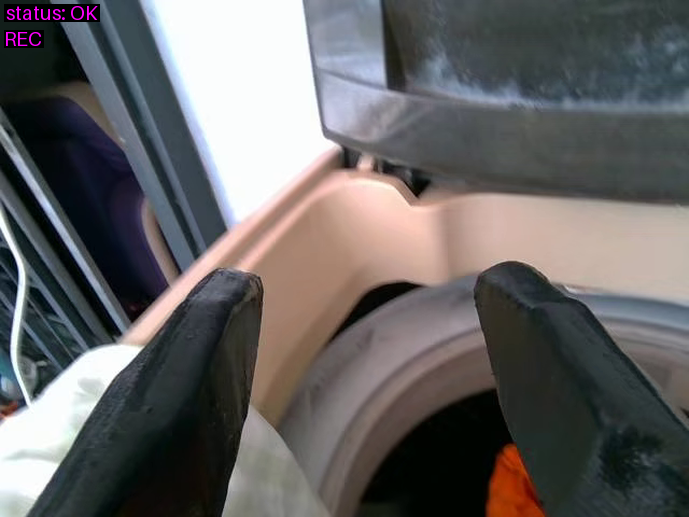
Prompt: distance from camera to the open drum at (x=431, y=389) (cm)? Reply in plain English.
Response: About 33.7 centimeters from the camera.

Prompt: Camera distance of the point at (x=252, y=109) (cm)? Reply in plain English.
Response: Maybe 53.0 centimeters.

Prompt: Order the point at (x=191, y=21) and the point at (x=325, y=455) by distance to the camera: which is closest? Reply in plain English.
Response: It looks like the point at (x=325, y=455) is nearer.

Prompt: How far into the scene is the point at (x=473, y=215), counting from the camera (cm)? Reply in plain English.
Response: Somewhere near 29.8 centimeters.

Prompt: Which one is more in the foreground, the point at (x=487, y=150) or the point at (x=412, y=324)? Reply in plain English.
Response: It's the point at (x=487, y=150).

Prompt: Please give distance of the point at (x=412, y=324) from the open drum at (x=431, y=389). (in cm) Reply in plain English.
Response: Around 5.2 centimeters, point to point.

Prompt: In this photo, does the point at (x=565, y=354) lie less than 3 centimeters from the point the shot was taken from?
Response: nope

